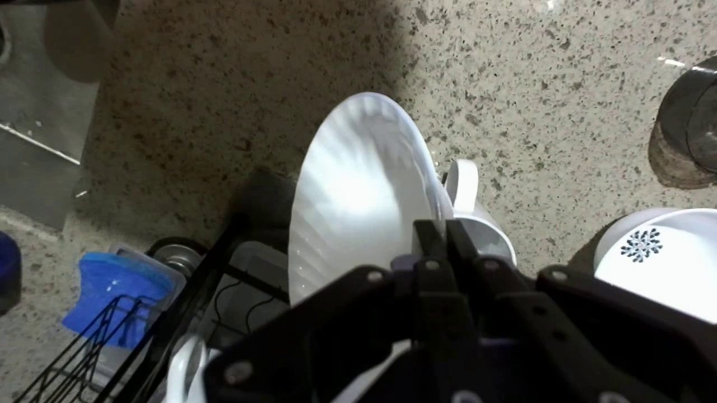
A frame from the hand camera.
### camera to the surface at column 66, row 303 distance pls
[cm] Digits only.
53.1

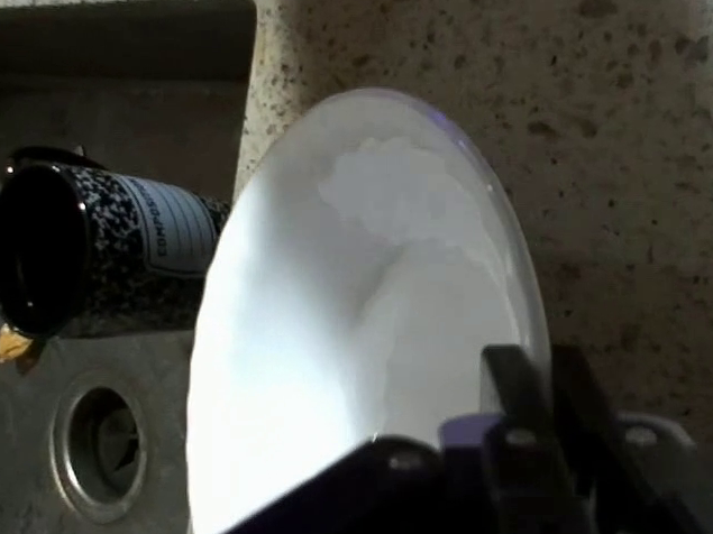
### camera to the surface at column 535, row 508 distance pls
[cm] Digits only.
9.9

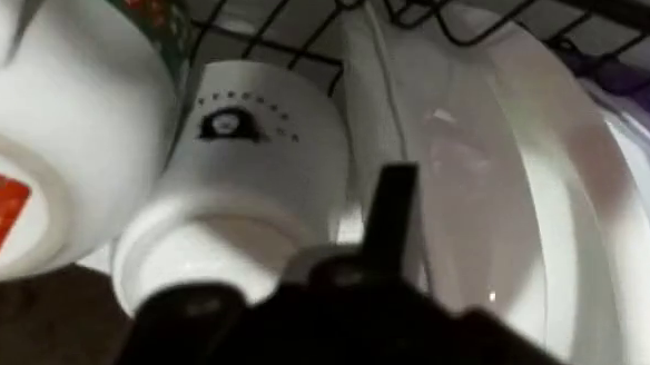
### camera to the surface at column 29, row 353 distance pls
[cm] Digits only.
40.0

